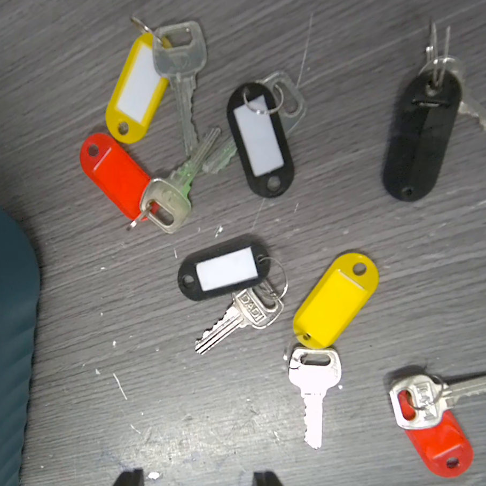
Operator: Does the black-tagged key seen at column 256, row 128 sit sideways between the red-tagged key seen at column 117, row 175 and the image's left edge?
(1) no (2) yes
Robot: (1)
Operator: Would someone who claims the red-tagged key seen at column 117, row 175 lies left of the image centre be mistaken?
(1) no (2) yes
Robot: (1)
